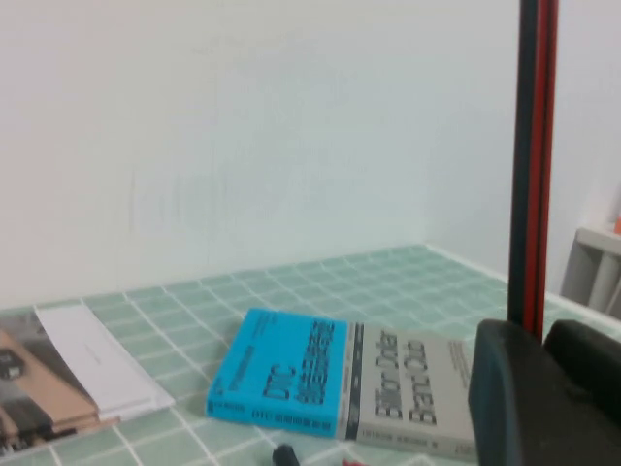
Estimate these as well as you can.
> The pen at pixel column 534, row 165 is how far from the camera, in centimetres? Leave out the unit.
10.6
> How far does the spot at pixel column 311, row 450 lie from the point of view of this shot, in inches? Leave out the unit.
17.5
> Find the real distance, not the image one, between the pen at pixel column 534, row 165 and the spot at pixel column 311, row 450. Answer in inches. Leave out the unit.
15.0
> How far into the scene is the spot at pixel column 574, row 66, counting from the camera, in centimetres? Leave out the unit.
97.5
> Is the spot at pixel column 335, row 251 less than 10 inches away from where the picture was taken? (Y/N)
N
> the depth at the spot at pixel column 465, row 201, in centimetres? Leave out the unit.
96.9
